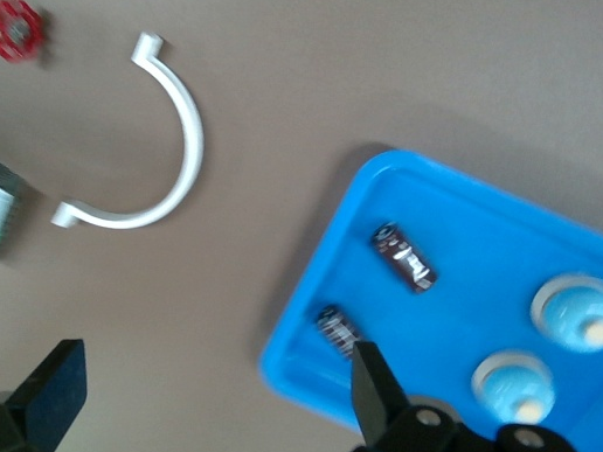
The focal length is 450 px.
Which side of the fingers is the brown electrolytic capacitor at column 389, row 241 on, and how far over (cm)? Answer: 13.3 centimetres to the right or so.
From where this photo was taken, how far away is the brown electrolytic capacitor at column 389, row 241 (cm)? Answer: I'd estimate 38.9 centimetres.
